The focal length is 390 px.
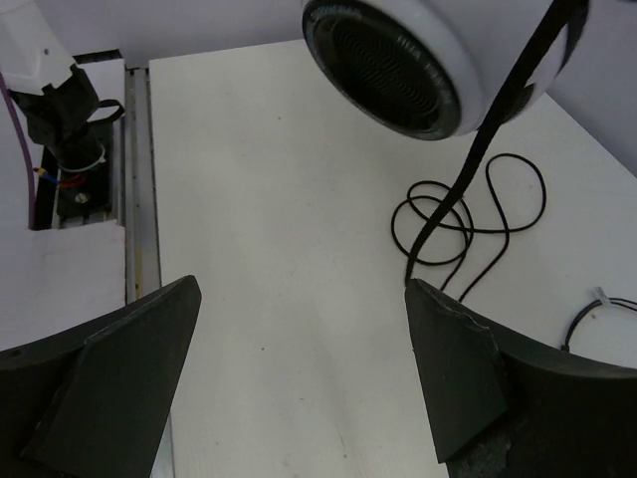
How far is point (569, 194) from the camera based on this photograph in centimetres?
56.5

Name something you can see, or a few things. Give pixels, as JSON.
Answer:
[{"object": "cable", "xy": [468, 214]}, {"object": "ear cup", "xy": [418, 60]}]

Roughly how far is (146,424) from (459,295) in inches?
16.55

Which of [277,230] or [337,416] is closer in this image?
[337,416]

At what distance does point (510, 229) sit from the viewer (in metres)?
0.523

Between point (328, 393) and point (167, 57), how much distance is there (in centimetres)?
74.7

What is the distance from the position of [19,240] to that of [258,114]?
396 millimetres

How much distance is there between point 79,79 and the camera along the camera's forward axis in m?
0.490

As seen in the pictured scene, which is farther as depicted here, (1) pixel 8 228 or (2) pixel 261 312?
(1) pixel 8 228

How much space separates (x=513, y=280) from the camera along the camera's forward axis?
480 mm

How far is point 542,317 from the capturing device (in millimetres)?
450

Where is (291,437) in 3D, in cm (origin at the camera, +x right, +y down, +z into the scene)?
(-2.7, 18.5, 37.3)

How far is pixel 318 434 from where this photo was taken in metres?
0.375

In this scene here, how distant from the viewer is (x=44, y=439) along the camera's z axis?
66 mm

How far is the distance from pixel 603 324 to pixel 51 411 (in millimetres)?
538

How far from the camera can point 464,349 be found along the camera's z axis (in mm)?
95

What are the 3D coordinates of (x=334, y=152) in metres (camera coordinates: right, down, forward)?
(0.025, -0.144, 0.610)

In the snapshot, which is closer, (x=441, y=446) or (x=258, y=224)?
(x=441, y=446)
